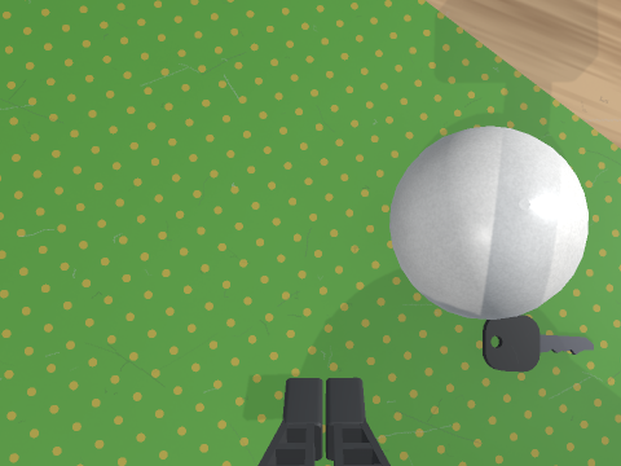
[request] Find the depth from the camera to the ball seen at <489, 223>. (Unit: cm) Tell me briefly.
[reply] Close to 14.5 centimeters.
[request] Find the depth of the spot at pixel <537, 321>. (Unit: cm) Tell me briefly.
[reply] Close to 19.8 centimeters.
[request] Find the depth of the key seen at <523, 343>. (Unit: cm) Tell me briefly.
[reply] Close to 19.3 centimeters.
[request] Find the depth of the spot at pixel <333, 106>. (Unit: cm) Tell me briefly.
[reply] Close to 20.5 centimeters.
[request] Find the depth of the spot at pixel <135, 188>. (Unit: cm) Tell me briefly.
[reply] Close to 19.7 centimeters.
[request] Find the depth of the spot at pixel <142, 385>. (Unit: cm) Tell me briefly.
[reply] Close to 18.8 centimeters.
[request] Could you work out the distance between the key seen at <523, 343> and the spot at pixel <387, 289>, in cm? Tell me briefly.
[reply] Estimated: 4.9 centimeters.
